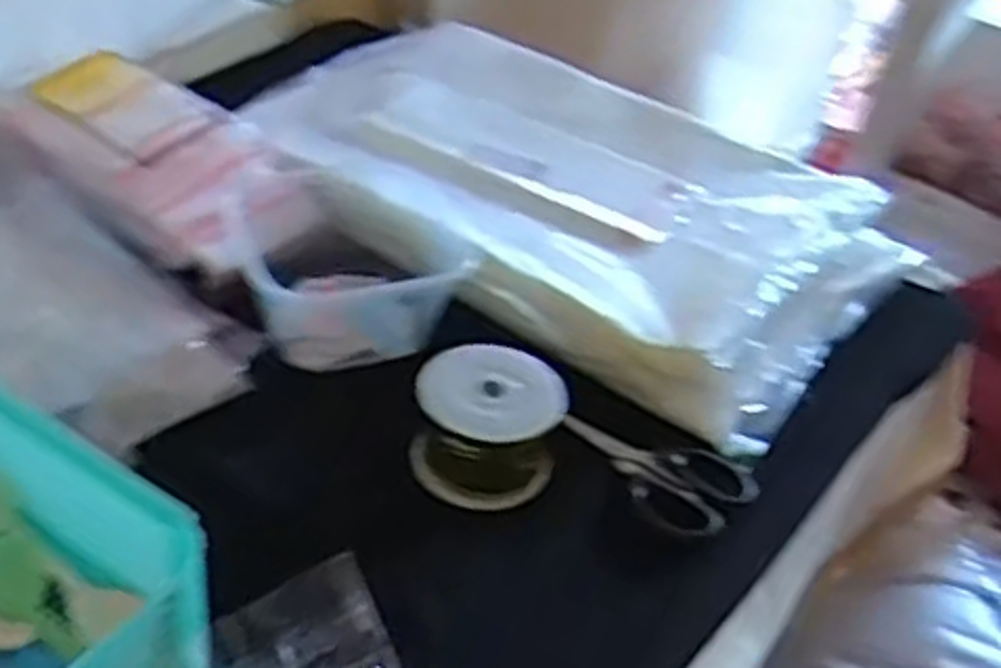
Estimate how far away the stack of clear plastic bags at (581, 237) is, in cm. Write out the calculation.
Endpoints: (261, 93), (809, 381)
Real span ≈ 38.6 cm
Span in pixels = sqrt((809 - 261)^2 + (381 - 93)^2) = 619 px
Focal length ≈ 1170 px
Depth = focal length * real span / span in pixels = 1170 * 38.6 / 619 = 73.0 cm
